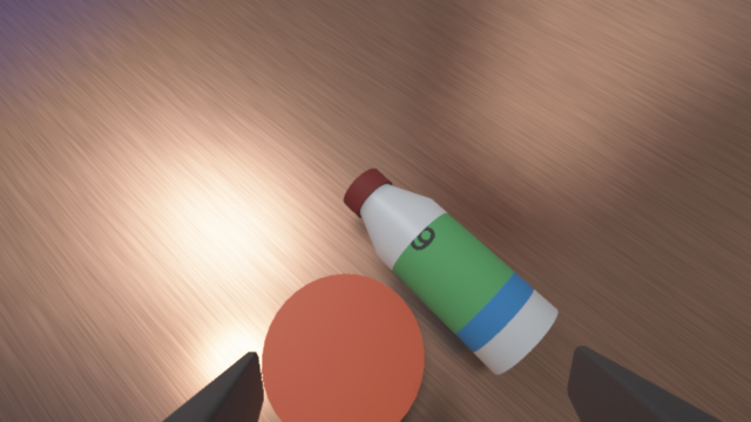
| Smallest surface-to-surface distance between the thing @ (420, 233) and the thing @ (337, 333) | 10 mm |
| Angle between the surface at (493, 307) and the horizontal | 16° |
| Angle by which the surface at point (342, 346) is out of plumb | 90° |
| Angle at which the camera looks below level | 65° |
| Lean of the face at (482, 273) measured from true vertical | 83° |
